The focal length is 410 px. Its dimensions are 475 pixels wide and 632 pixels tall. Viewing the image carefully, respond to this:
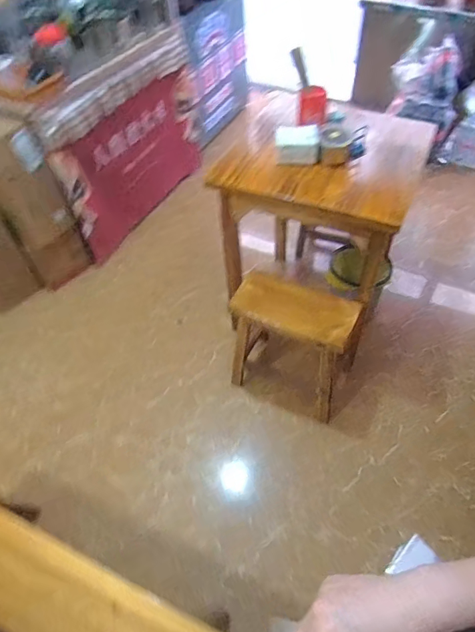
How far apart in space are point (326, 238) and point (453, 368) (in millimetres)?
852

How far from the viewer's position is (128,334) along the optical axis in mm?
1743

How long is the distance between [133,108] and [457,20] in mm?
1576

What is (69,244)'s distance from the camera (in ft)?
6.13

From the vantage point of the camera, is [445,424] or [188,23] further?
[188,23]

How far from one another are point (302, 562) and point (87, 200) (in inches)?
63.46

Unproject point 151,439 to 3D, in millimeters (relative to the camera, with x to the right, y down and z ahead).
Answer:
(-303, 447, 1474)

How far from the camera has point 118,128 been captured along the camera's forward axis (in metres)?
1.98

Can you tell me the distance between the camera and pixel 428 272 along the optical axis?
2310 millimetres

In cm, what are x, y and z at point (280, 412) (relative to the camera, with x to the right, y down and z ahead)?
(16.5, 37.2, 154.6)

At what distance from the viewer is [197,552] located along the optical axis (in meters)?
1.21

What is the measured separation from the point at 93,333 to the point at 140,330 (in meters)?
0.20

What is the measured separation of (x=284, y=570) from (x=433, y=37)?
8.256 feet

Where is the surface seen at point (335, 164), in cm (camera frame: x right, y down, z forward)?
(30.1, -45.5, 129.4)

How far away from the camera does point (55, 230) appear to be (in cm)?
179.3

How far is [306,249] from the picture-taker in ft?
7.11

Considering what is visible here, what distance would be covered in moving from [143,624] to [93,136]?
1706mm

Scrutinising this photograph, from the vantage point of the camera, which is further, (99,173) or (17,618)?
(99,173)

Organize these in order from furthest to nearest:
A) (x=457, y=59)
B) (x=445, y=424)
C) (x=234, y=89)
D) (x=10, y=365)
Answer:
(x=234, y=89) > (x=457, y=59) > (x=10, y=365) > (x=445, y=424)

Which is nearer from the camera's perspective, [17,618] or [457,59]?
[17,618]

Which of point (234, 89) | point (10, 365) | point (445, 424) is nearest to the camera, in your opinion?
point (445, 424)

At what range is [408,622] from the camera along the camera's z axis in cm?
27.4

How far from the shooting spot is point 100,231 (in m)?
1.96
